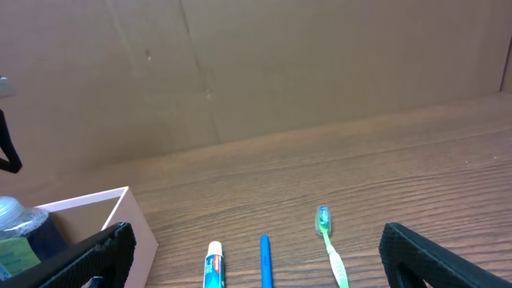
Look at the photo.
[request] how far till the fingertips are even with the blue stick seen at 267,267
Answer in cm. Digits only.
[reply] 12.9
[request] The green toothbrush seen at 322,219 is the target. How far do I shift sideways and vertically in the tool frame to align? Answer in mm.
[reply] right by 85, down by 151
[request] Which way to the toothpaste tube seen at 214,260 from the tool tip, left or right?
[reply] left
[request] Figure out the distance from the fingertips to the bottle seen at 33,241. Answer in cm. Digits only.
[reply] 33.3
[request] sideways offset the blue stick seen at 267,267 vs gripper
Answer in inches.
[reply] right by 0.6
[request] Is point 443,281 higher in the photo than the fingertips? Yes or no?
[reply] No
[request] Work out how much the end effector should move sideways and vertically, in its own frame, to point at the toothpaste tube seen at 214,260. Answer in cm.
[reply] left by 4.7, down by 17.5
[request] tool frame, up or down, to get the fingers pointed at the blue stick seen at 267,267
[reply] down
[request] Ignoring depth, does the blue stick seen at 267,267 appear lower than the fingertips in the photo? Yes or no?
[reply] Yes
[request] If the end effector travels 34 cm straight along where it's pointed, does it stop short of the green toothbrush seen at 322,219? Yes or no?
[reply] No
